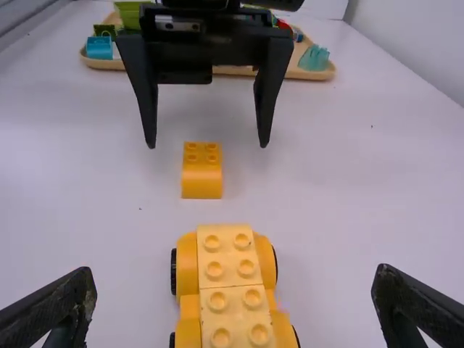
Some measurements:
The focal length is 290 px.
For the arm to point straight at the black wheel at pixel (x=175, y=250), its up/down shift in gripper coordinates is 4 centimeters down.
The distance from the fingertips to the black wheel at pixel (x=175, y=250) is 8 centimeters.
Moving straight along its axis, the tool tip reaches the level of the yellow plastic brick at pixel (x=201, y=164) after 14 centimeters.
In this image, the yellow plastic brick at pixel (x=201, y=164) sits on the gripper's left.
